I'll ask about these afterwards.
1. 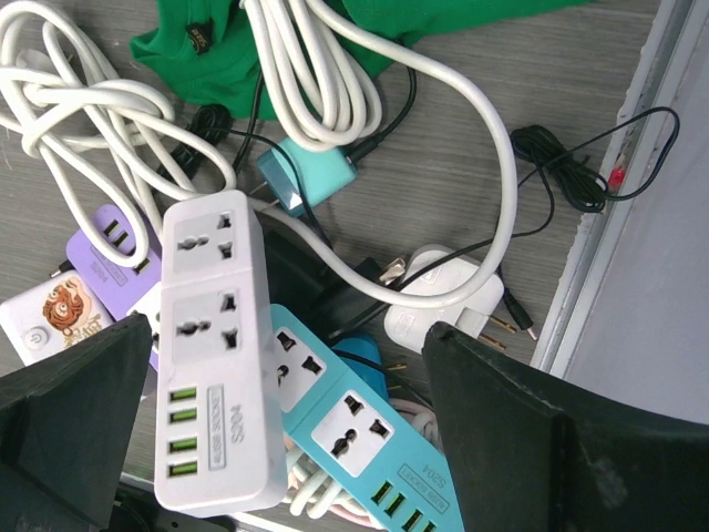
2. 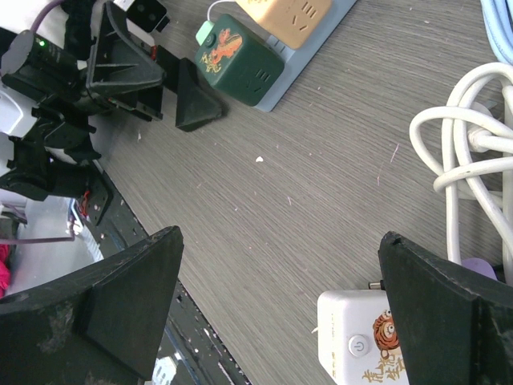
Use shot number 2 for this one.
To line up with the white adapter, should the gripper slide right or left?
right
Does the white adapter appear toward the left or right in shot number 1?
left
